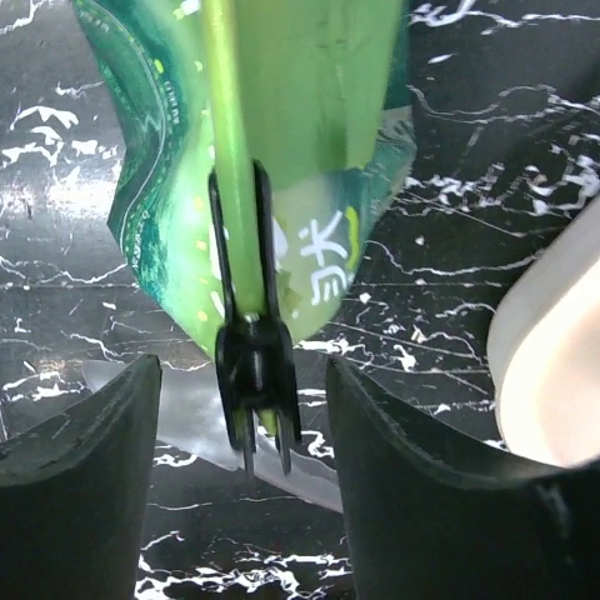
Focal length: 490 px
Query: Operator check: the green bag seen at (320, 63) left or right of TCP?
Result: Confirmed: right.
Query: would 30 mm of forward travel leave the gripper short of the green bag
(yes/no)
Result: yes
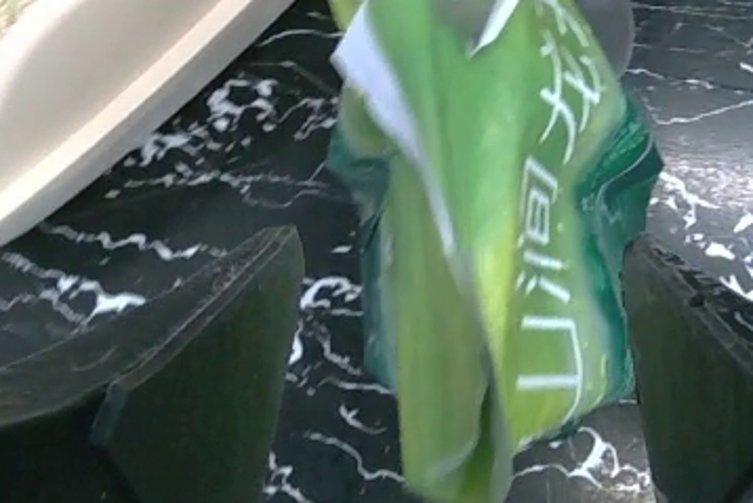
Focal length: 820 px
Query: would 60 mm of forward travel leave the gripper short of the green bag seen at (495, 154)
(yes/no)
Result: yes
